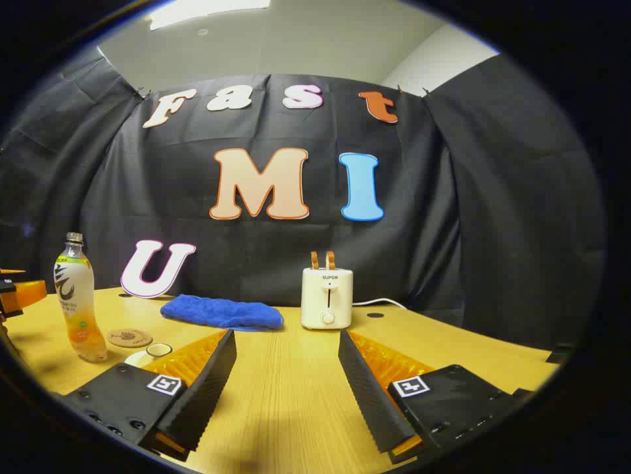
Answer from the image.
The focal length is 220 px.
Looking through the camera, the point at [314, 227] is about 83 cm away.
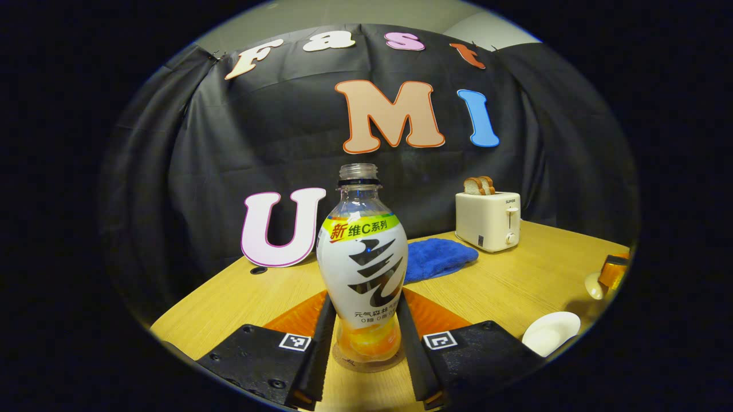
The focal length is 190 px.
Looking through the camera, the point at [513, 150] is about 57 cm away.
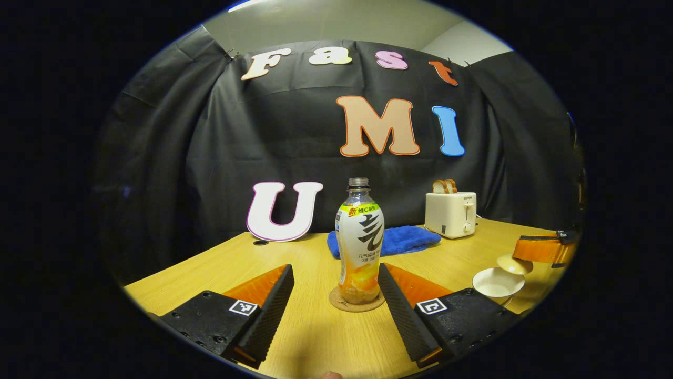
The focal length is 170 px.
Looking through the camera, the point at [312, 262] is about 37 cm away.
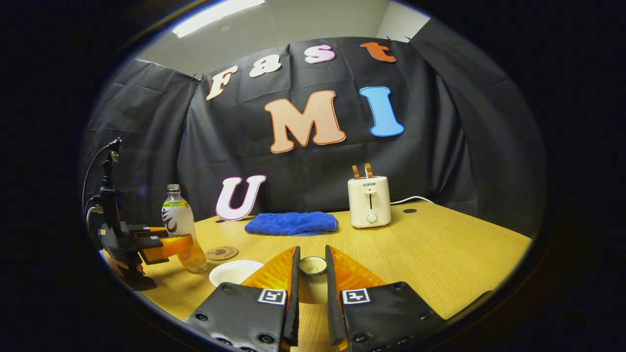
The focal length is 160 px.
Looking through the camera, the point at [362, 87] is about 69 cm away.
